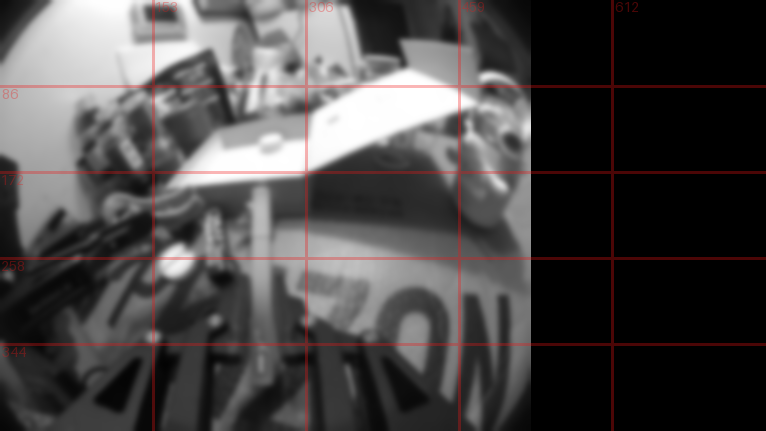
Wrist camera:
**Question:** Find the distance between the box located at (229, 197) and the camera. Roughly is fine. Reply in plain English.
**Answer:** 11 inches from the camera.

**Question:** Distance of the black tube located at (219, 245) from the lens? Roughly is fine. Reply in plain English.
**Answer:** 9 inches, roughly.

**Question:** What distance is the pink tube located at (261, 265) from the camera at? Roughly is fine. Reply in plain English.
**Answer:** That's 5 inches.

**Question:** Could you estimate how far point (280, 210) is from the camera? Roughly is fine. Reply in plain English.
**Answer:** Around 11 inches.

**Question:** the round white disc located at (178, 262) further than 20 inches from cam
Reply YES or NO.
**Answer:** NO

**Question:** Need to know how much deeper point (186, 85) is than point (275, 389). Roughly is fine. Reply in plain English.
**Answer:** Roughly 11 inches farther from the camera.

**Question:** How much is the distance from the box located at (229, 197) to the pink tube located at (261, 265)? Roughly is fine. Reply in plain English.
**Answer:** Somewhere around 7 inches.

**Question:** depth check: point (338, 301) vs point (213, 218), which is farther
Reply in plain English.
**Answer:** Point (213, 218) is farther.

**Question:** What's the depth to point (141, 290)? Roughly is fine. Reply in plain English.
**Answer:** Maybe 10 inches.

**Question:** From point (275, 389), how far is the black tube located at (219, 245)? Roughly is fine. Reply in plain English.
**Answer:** Looks like 7 inches.

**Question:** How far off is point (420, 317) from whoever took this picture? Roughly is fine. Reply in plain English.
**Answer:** Depth: 5 inches.

